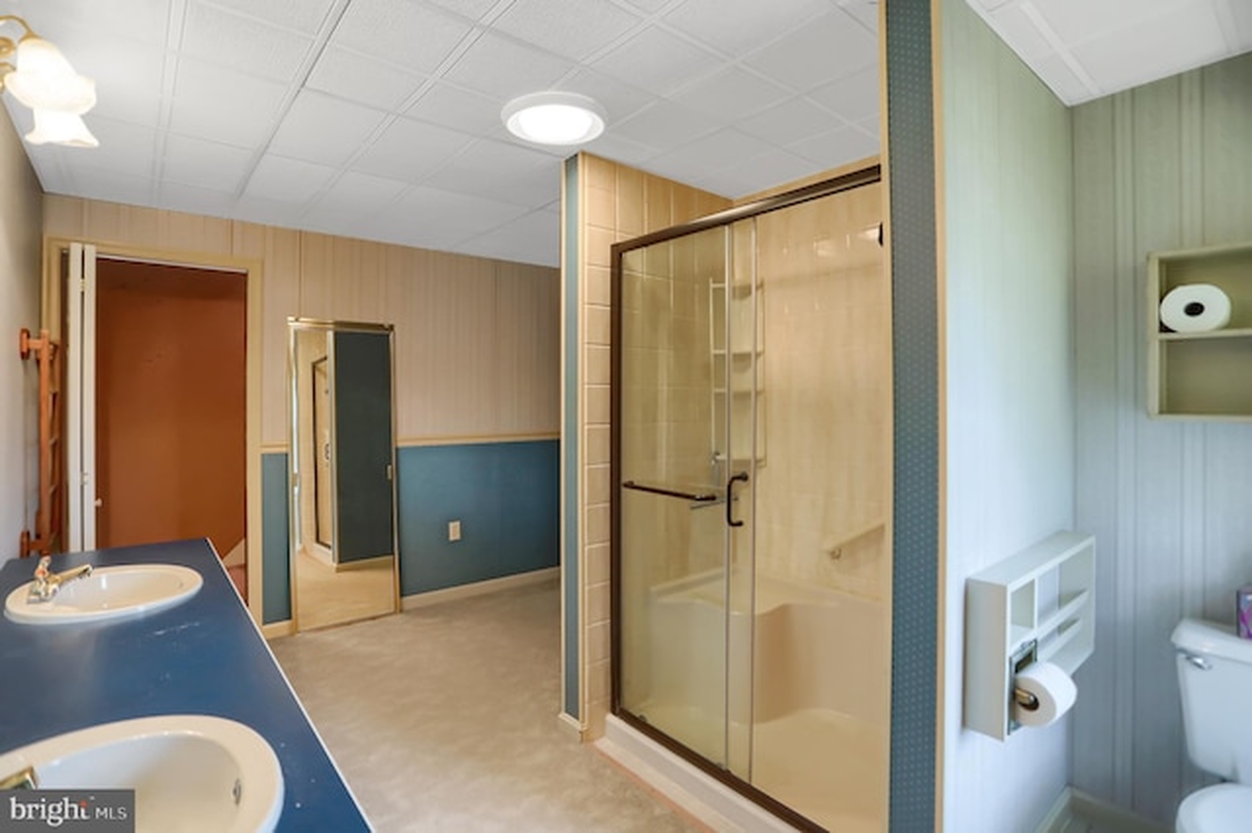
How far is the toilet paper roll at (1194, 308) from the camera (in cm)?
162.1
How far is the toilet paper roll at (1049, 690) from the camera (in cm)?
140.7
